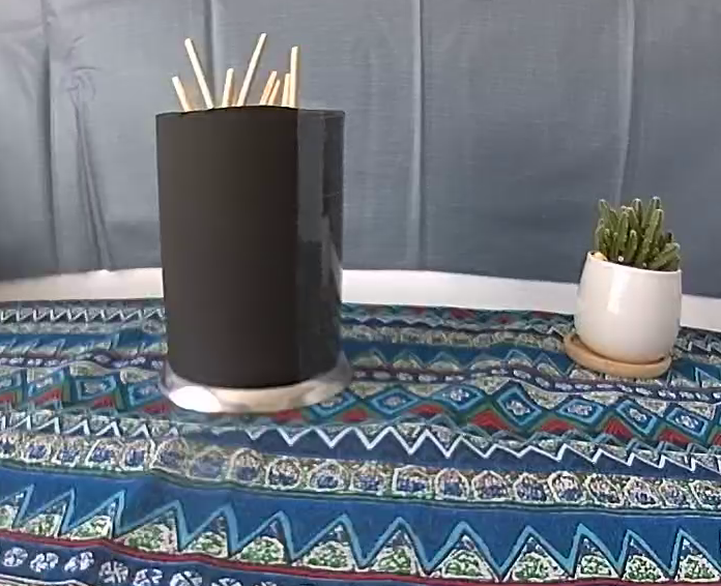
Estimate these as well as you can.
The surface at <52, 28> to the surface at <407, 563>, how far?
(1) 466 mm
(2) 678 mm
2
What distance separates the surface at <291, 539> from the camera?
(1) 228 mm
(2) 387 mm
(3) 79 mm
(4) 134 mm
1
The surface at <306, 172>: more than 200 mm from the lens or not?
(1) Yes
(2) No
1
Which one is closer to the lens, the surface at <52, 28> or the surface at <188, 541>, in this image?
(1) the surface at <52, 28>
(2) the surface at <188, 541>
2
